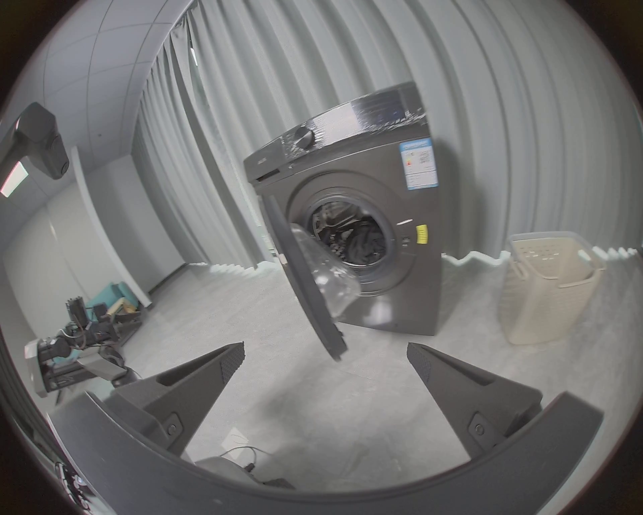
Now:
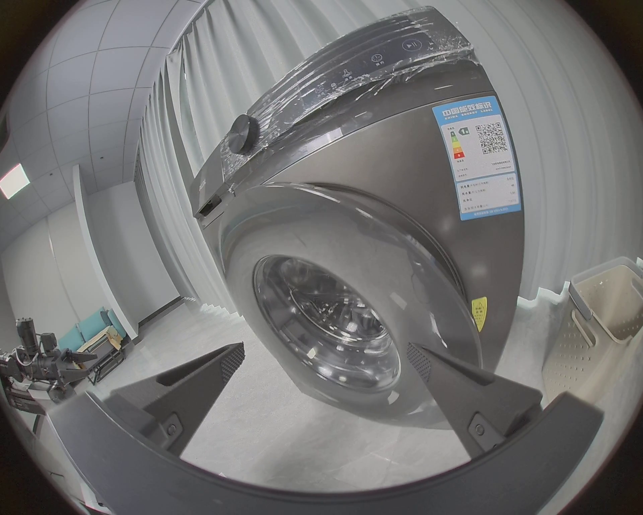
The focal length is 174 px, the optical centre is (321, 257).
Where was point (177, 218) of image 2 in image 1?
[191, 186]
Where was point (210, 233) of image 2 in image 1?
[263, 193]
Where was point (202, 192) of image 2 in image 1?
[261, 166]
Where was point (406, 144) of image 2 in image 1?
[387, 157]
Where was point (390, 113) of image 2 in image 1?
[381, 144]
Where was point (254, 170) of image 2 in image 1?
[310, 158]
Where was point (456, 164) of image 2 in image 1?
[407, 167]
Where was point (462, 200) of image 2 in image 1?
[409, 181]
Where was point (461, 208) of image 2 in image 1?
[408, 185]
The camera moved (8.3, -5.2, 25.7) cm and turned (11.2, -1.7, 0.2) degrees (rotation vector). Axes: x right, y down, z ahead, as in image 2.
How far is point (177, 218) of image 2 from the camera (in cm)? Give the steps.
Match in image 1: (191, 186)
Lens distortion: too large to triangulate
Depth by eye ~ 135.7 cm
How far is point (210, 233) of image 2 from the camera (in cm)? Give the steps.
Match in image 1: (263, 193)
Lens distortion: too large to triangulate
Depth by eye ~ 39.6 cm
